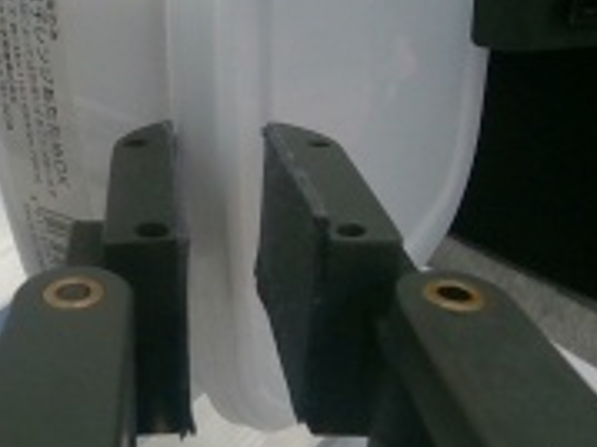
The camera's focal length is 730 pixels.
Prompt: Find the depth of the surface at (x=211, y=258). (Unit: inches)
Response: Roughly 5.2 inches.

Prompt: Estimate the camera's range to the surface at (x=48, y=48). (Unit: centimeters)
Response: Roughly 14.7 centimeters.

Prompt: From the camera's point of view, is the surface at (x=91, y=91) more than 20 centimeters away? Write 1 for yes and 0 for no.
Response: 0

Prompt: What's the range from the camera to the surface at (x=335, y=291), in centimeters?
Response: Roughly 8.6 centimeters.

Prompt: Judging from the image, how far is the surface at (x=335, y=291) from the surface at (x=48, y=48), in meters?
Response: Roughly 0.095 meters.

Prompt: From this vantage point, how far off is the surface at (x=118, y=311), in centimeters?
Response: Roughly 6.8 centimeters.

